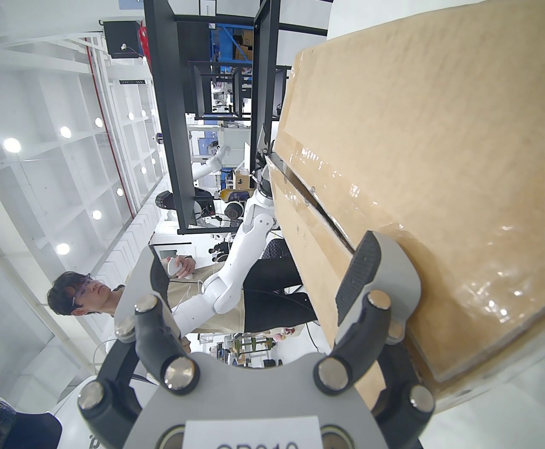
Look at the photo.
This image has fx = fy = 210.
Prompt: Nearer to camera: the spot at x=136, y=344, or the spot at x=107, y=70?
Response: The spot at x=136, y=344

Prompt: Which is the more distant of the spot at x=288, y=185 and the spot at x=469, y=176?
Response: The spot at x=288, y=185

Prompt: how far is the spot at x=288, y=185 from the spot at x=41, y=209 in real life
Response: Roughly 439.6 cm

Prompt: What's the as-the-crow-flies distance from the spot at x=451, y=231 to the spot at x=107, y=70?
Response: Roughly 614.7 cm

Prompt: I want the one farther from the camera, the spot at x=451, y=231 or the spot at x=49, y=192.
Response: The spot at x=49, y=192

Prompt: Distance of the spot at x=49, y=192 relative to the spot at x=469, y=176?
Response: Roughly 471.8 cm

